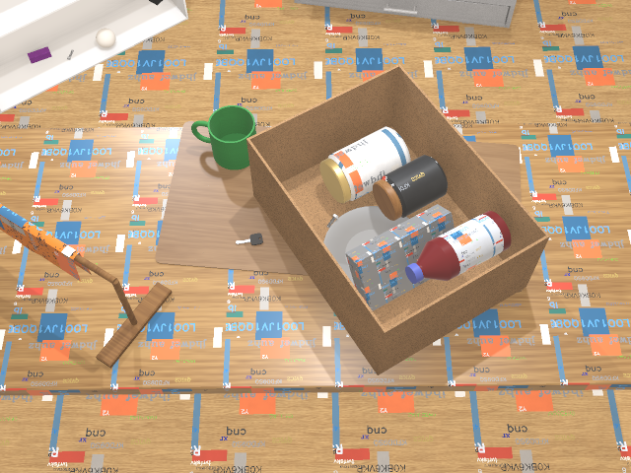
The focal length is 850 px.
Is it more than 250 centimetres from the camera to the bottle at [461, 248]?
nope
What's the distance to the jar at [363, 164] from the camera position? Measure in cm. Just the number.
144
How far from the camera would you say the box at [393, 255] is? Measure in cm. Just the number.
133
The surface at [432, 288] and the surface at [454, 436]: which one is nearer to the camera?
surface at [432, 288]
